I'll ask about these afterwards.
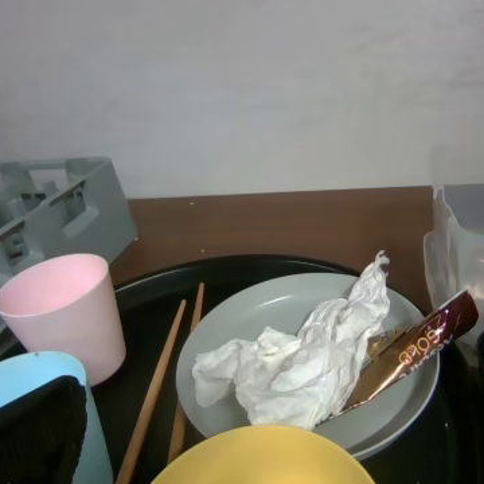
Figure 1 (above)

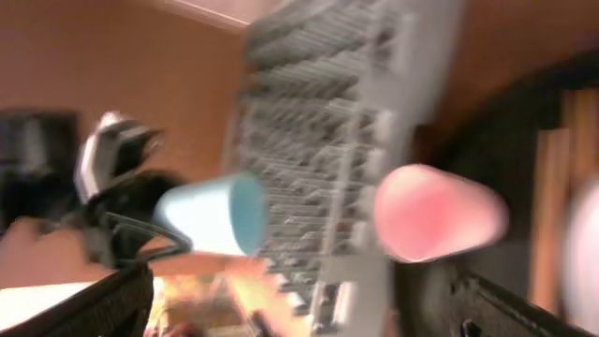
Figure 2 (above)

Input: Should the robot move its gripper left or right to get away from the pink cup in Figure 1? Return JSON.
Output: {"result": "right"}
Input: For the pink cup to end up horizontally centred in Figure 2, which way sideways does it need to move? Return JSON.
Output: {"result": "left"}
